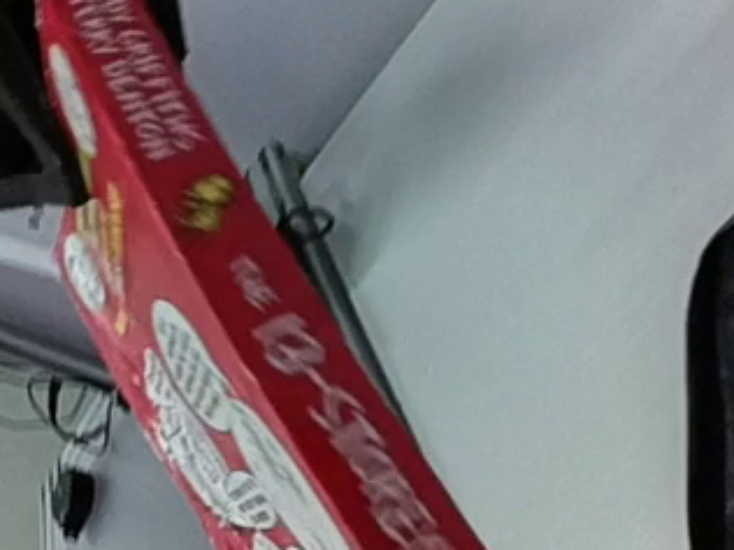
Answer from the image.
How far away does the red book near (226, 372) sit from the point where this was shot? Reply in plain English. I'd estimate 5.0 in.
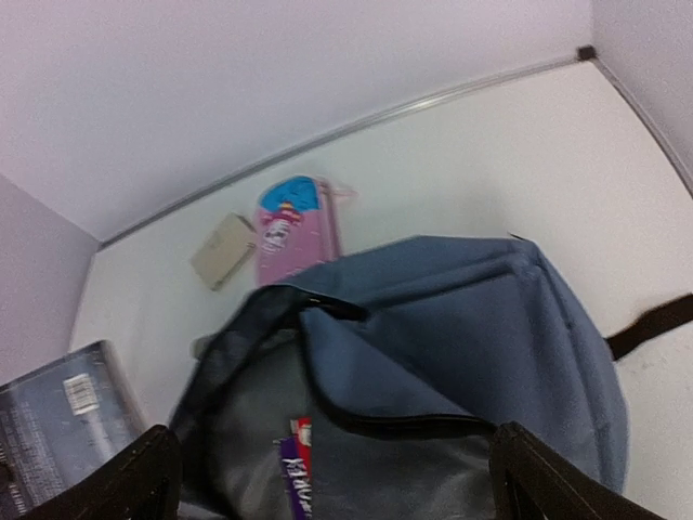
How far away does the small beige block near (222, 251) sit from the point where this was shot? Reply in plain English. I'd estimate 19.9 in.
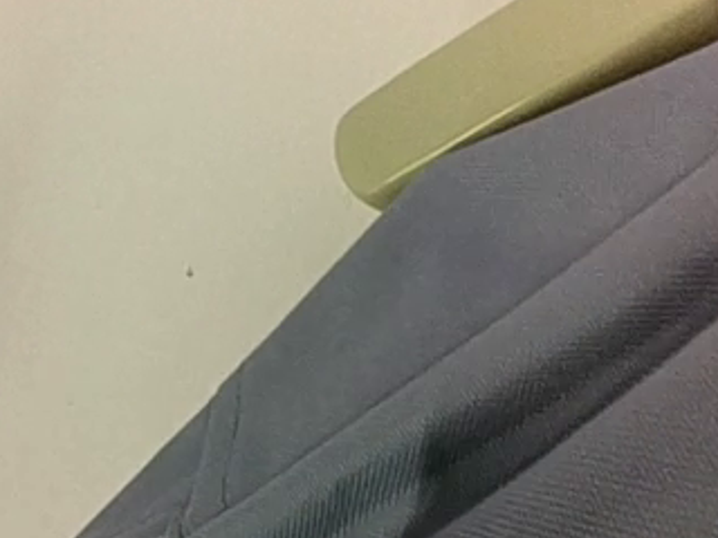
How far away does the pale green case near (528, 59) sit from the point where this was shot? Reply in plain English. I'd estimate 6.7 in.
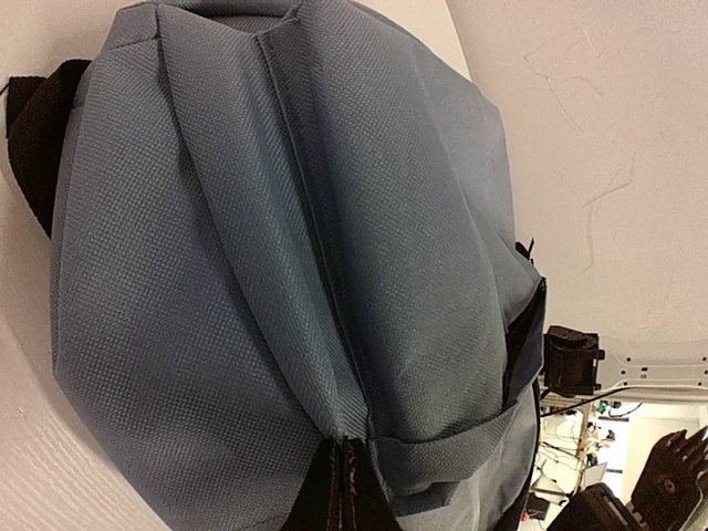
How far away does the black strap near (33, 133) sit from the point where this was shot? Reply in plain English. I'd estimate 3.5 in.
